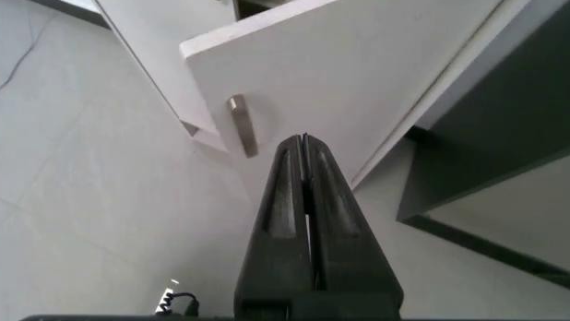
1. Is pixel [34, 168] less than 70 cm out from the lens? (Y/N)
N
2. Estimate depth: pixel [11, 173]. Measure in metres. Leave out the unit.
1.026
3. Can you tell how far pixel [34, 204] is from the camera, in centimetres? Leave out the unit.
99.7
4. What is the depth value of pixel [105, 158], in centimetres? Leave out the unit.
101.2
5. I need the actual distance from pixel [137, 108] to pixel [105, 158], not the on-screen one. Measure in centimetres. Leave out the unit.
20.8
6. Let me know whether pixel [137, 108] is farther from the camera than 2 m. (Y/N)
N
